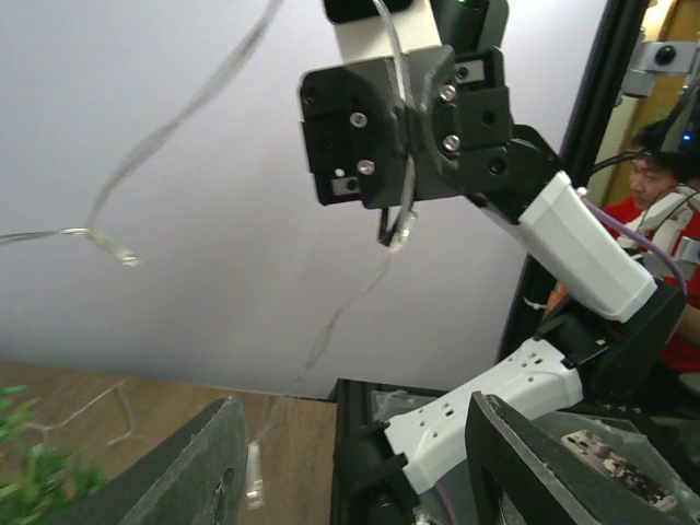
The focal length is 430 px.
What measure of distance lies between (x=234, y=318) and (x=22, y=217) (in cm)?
36.6

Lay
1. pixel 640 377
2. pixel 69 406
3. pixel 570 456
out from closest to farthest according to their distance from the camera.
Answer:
pixel 570 456
pixel 640 377
pixel 69 406

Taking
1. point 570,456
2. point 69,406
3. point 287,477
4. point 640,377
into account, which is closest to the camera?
point 570,456

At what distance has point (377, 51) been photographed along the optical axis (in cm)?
20.4

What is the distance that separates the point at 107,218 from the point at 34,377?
0.886 ft

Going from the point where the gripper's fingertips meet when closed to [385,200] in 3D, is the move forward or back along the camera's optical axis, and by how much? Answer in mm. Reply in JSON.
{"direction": "forward", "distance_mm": 102}

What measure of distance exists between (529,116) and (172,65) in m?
0.506

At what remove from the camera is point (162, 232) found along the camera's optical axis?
26.62 inches

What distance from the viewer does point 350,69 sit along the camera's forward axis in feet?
0.618

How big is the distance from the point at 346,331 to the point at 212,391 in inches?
9.40

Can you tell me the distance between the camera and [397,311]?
2.403 ft

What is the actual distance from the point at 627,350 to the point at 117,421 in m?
0.637

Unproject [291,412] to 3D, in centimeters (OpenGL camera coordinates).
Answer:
(-9.9, -23.0, -67.2)

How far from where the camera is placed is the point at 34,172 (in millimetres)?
643

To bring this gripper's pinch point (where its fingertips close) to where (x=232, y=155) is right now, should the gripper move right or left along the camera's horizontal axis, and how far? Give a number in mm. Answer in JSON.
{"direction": "left", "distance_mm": 182}

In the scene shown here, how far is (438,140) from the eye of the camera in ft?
0.619

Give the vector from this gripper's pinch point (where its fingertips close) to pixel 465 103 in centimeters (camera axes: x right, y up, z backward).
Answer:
(5.2, 11.2, -10.7)

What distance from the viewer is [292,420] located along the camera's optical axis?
0.657 m

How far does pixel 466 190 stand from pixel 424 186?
2.9cm

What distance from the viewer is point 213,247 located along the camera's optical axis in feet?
2.248

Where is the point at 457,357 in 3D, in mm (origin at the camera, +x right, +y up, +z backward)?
(186, -163, -770)

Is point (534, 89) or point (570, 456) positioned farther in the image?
point (534, 89)

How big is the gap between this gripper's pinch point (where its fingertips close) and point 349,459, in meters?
0.365

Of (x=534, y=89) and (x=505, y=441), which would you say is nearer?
(x=505, y=441)

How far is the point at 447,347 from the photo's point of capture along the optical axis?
2.499ft

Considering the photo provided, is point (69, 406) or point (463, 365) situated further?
point (463, 365)

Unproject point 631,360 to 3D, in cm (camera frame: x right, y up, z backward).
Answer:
(25.5, -8.7, -39.0)
